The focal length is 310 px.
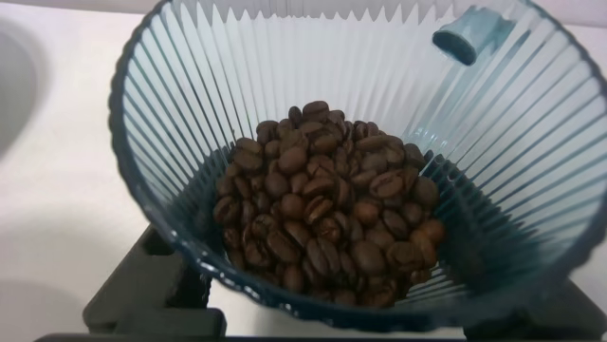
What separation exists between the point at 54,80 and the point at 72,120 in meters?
0.043

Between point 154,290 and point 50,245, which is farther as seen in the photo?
point 50,245

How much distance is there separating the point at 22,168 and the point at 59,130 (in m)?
0.029

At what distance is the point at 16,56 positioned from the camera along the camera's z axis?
0.702 feet

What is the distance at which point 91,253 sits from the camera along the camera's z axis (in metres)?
0.146

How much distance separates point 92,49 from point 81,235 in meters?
0.146

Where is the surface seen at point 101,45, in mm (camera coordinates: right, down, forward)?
(-147, -95, 225)

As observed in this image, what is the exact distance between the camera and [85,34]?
0.231 m

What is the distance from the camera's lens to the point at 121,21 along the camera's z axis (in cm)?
24.0

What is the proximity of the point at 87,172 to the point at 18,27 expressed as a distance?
0.159 metres

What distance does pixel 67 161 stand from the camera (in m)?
0.171

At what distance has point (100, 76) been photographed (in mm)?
207

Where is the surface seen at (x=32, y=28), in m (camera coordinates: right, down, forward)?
(-0.204, -0.110, 0.231)

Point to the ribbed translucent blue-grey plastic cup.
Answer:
(360,157)

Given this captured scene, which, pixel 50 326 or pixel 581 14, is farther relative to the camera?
pixel 581 14

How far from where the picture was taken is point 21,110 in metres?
0.189

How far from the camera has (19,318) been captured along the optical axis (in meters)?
0.131
